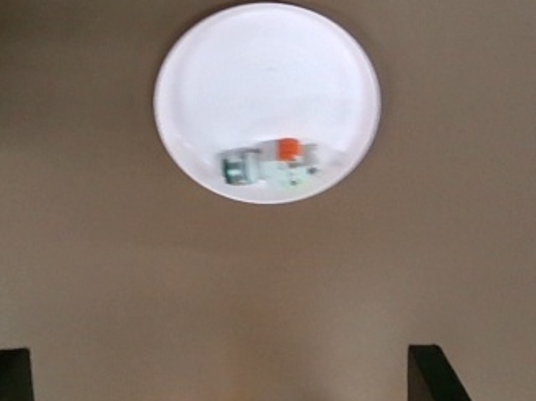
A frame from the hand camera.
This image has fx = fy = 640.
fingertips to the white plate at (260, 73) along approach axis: 37.4 centimetres
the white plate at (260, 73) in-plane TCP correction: right: 1.3 centimetres, up: 5.9 centimetres
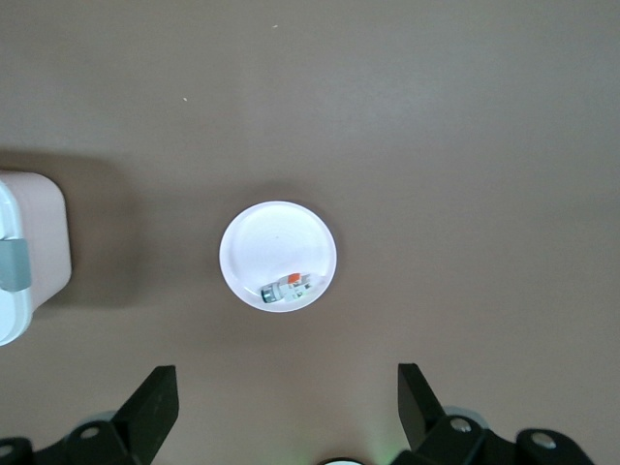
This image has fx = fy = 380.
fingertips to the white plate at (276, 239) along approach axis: 44.0 centimetres
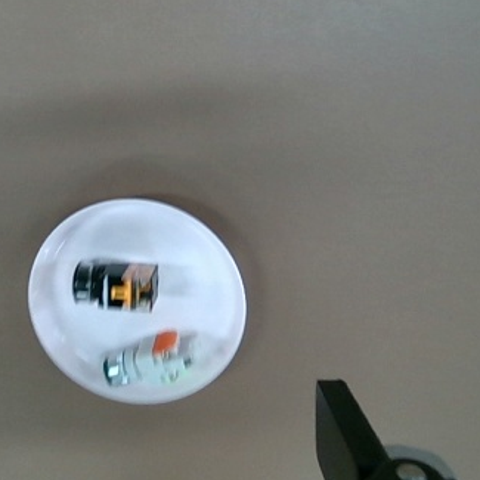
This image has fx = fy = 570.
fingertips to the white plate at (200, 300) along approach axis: 31.6 centimetres
